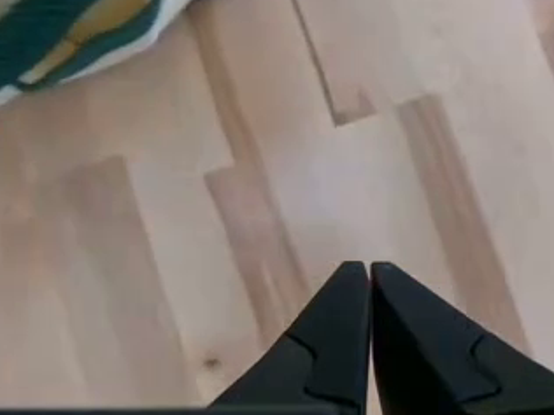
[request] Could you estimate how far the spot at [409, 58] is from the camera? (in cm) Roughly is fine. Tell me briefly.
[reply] 23 cm, roughly.
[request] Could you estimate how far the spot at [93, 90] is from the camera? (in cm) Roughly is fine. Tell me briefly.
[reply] 25 cm, roughly.
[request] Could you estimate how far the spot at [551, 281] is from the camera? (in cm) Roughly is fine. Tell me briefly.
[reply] 22 cm, roughly.
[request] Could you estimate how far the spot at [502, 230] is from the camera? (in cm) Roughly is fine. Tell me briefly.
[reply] 22 cm, roughly.
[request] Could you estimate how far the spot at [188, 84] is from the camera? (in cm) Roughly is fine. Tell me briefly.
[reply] 24 cm, roughly.
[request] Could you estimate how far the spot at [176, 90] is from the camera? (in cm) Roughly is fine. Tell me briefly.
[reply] 24 cm, roughly.
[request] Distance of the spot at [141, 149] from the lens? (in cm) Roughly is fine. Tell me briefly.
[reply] It's roughly 24 cm from the lens.
